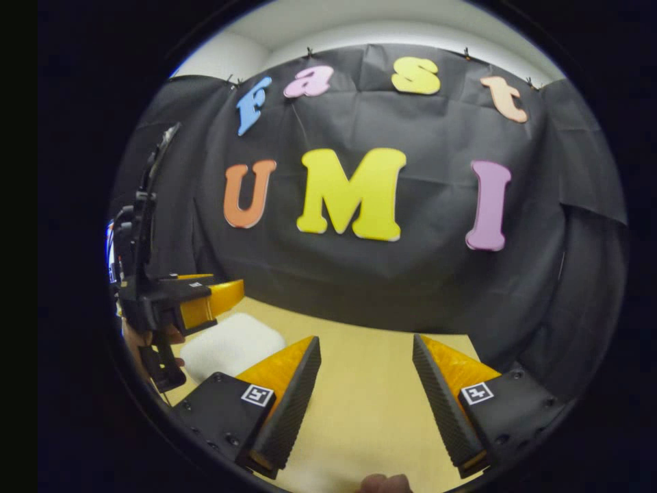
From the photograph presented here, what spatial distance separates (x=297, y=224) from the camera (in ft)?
2.509

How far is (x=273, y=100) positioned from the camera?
0.817m

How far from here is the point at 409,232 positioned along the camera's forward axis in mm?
619

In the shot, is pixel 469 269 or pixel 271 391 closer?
pixel 271 391

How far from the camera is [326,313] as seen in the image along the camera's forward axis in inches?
30.75

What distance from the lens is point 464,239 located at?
56.7 cm

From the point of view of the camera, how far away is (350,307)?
738 mm

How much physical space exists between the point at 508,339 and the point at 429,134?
3.111 feet

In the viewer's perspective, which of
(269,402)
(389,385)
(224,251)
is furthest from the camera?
(224,251)

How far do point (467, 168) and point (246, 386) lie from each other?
0.757 meters

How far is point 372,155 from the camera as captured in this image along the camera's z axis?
0.640 metres

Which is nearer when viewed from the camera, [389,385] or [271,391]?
[271,391]

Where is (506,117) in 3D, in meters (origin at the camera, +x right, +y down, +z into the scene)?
(0.642, -0.586, 0.464)

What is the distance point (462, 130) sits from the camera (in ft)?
1.759

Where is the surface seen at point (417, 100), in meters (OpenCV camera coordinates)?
(0.289, -0.614, 0.573)

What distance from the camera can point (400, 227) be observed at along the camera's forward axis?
630 mm

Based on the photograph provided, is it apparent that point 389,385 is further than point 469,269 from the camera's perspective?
No

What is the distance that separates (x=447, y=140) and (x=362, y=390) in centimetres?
88.2

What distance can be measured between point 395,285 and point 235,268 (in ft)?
2.312

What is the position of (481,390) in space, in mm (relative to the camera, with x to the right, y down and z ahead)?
(61, 71, 54)

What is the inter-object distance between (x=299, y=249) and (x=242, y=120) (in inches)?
34.13

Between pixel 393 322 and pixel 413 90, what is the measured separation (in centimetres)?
100.2

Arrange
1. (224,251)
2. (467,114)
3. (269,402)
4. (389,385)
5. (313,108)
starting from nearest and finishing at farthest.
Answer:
(269,402)
(389,385)
(467,114)
(313,108)
(224,251)
